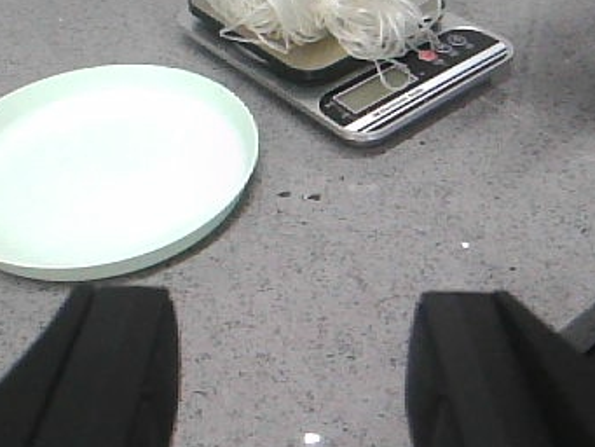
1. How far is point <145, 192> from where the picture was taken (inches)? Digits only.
19.1
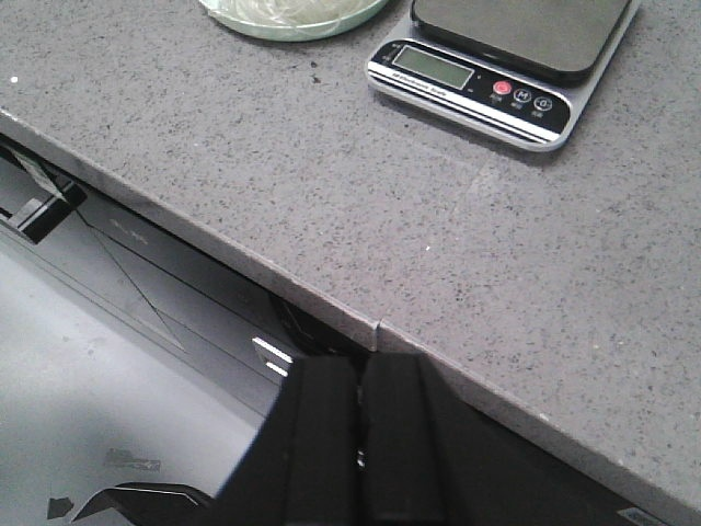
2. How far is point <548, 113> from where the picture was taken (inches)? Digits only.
13.9
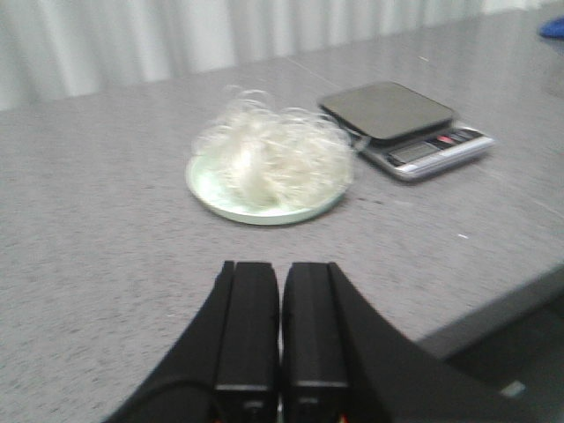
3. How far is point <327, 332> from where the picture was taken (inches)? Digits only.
3.5
